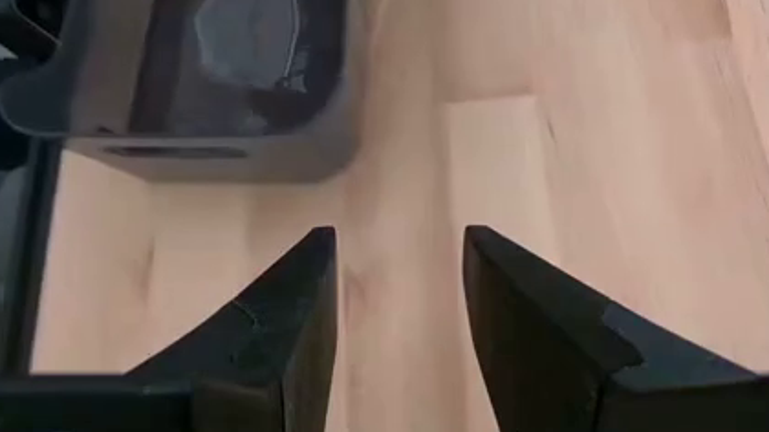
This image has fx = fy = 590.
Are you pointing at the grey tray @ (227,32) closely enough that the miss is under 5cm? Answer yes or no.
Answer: No
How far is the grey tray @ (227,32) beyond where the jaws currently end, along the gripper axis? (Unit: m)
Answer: 0.224m
